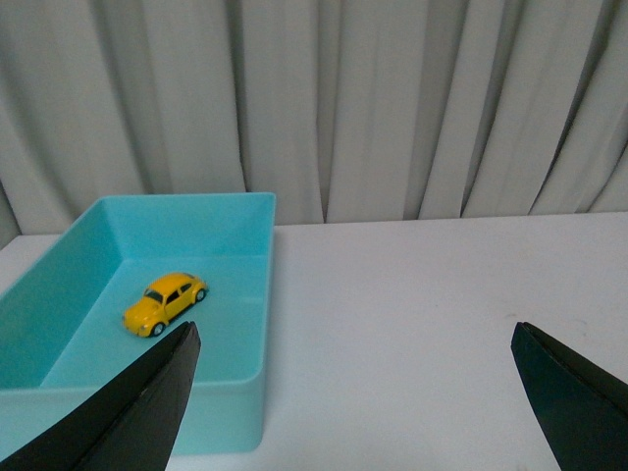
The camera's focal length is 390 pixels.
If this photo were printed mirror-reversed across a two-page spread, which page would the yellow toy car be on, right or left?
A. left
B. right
B
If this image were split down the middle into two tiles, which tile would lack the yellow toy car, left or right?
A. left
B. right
B
